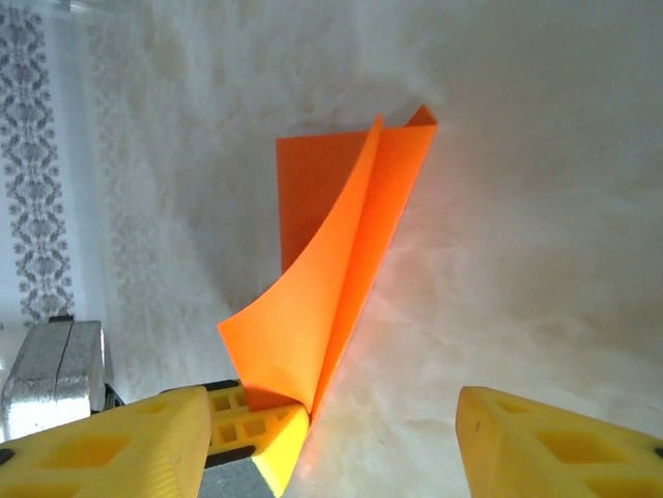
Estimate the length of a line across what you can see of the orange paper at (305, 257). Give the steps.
Actual span ≈ 12.7 cm
Edges: (247, 400), (358, 132)
Apparent span = √((358 − 247)² + (400 − 132)²) = 290 px
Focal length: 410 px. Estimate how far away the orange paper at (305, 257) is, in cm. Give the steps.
Distance = focal length × actual span / apparent span = 410 × 12.7 / 290 = 18.0 cm
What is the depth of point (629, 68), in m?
0.093
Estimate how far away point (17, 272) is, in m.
0.618
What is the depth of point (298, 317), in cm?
15.7
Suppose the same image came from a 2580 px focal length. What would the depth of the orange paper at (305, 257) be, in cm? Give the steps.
Distance = focal length × actual span / apparent span = 2580 × 12.7 / 290 = 113.0 cm
